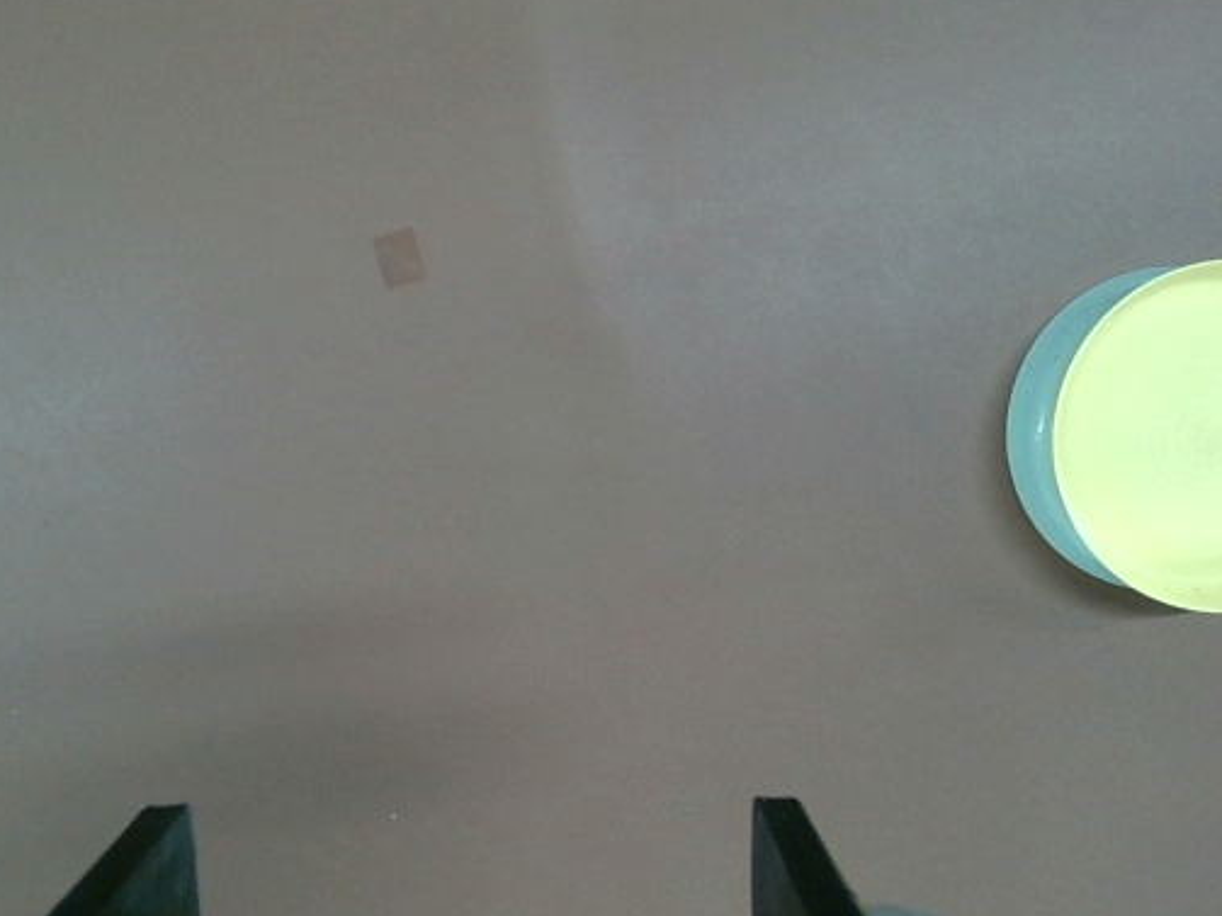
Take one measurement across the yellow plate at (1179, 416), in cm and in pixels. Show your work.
True size ≈ 18.1 cm
Edge pixels: (1179, 270), (1179, 606)
Apparent size = 606 - 270 = 336 px
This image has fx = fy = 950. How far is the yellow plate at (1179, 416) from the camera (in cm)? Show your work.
Distance = focal length × true size / apparent size = 950 × 18.1 / 336 = 51.2 cm
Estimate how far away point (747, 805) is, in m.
0.54
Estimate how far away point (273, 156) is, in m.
0.52
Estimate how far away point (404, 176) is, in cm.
52.2
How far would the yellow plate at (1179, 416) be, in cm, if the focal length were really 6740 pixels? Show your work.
Distance = focal length × true size / apparent size = 6740 × 18.1 / 336 = 363.1 cm
